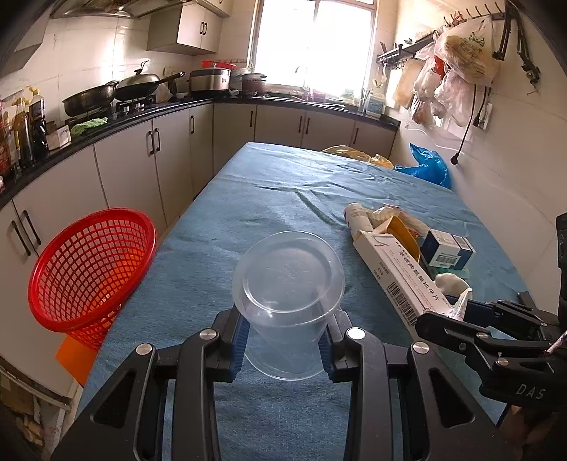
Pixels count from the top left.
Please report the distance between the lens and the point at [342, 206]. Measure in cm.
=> Maybe 34.8 cm.
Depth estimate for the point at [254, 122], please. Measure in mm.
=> That's 1499 mm.
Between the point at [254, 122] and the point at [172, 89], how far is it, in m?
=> The distance is about 0.770 m.
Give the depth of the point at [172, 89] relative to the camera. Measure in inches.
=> It's about 50.9 in away.
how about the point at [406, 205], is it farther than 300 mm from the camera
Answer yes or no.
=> Yes
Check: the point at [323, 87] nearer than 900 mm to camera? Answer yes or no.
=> No
